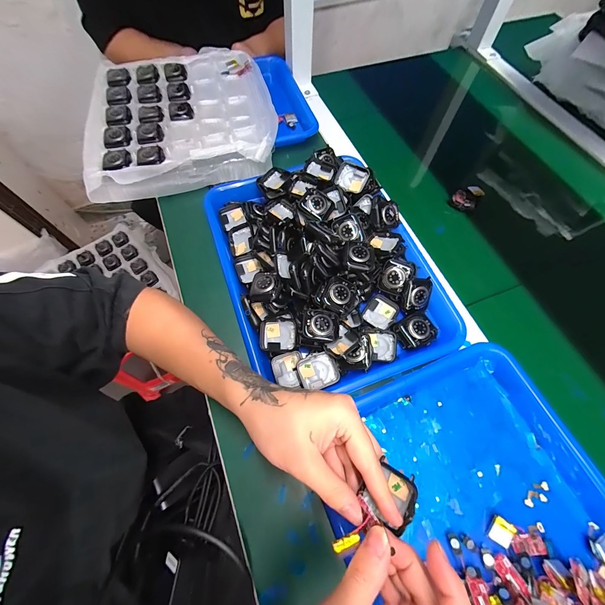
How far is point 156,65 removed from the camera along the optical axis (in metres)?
0.512

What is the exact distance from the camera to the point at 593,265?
1007 mm

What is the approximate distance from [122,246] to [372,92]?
2.440 feet

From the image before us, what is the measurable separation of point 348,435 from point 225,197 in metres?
0.361

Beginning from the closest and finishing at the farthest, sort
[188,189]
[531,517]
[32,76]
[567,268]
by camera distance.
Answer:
[531,517]
[188,189]
[32,76]
[567,268]

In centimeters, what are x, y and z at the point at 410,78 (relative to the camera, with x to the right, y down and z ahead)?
(25.9, -53.7, 66.8)

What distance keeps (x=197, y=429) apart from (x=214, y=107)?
1.759ft

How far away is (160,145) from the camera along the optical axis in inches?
16.69

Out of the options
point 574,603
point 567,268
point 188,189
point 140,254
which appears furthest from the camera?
point 567,268

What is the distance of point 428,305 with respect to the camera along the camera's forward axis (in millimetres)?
346

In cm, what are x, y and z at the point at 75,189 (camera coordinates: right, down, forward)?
(-92.3, -45.9, 113.3)

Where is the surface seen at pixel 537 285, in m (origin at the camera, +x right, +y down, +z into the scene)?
(0.969, -0.071, 1.146)

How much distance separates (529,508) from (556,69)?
720 millimetres

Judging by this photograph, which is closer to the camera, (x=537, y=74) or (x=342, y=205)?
(x=342, y=205)

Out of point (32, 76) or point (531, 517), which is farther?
point (32, 76)

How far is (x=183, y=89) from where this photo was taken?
495 millimetres

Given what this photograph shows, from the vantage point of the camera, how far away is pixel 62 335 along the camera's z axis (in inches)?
10.22

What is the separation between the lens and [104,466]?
0.284 meters

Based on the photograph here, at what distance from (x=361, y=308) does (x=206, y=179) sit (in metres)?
0.307

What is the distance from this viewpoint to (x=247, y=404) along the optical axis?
0.740ft

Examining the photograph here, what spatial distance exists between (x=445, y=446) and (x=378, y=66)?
0.750m

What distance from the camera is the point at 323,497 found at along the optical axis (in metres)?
0.204

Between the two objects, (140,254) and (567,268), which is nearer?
(140,254)
